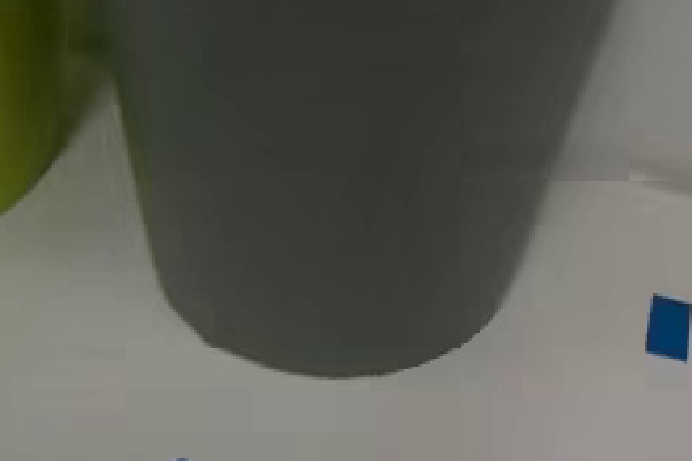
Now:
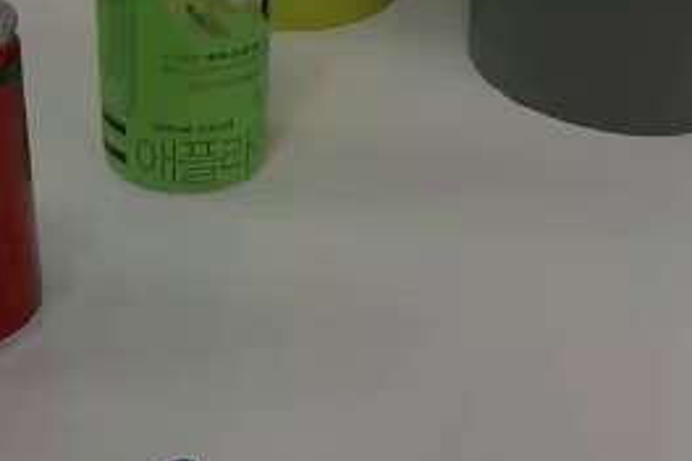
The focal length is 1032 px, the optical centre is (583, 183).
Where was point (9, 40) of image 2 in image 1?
out of view
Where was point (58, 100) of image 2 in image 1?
out of view
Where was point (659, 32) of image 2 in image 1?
[387, 273]
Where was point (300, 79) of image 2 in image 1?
out of view
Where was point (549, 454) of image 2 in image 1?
out of view
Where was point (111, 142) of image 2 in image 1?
out of view
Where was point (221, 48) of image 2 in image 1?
out of view
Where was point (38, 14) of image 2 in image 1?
out of view
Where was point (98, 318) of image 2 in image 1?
out of view
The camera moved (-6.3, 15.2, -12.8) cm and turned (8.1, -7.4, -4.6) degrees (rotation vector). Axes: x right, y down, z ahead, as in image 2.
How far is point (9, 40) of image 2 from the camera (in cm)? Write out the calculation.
Match in image 1: out of view, so can't triangulate
Depth ≈ 28.0 cm
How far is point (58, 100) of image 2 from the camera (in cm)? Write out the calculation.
Match in image 1: out of view, so can't triangulate
Depth ≈ 44.9 cm
